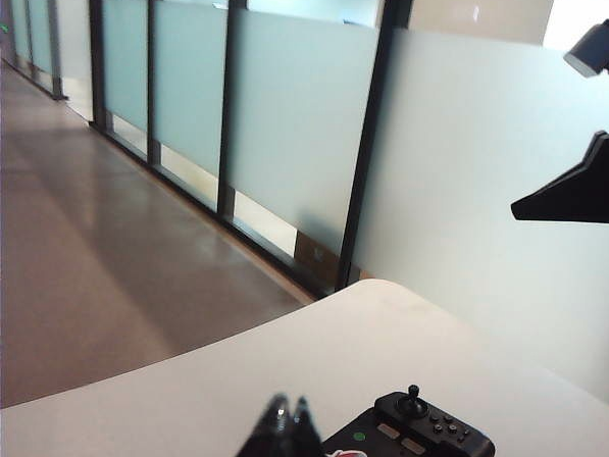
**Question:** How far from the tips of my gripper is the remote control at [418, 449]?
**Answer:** around 0.333 metres

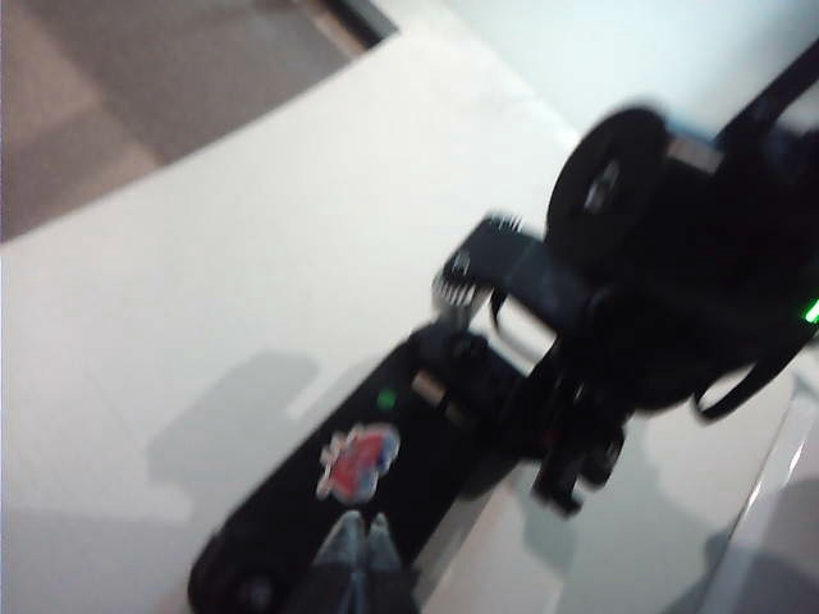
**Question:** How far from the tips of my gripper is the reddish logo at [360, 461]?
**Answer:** around 0.218 metres

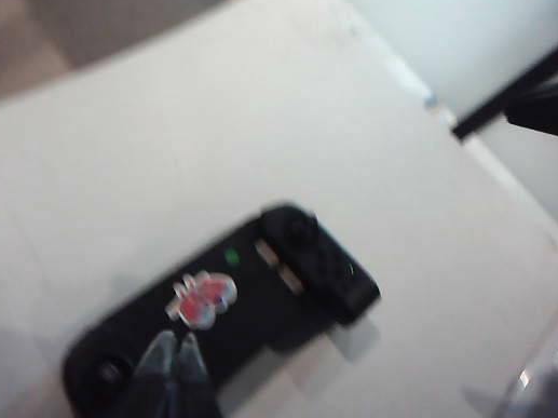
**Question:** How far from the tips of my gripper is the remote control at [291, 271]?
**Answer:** around 0.286 metres

